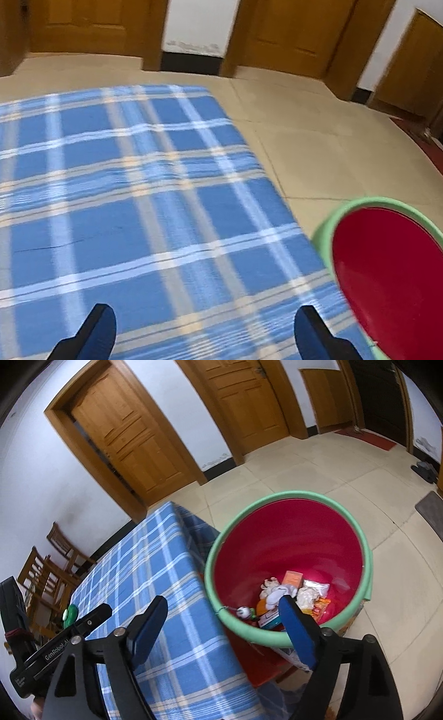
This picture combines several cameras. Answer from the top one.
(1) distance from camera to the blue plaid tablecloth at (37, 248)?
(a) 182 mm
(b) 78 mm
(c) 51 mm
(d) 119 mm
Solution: a
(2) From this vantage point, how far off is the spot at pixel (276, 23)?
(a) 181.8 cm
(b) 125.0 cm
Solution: a
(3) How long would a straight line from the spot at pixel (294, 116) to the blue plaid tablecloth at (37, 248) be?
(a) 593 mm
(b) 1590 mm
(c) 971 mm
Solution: b
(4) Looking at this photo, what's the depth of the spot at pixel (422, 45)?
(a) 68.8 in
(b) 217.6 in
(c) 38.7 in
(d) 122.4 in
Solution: a
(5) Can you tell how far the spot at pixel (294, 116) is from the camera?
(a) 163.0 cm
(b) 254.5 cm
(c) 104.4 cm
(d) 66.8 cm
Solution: a
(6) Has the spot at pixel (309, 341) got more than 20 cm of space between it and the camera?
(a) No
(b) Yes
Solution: a
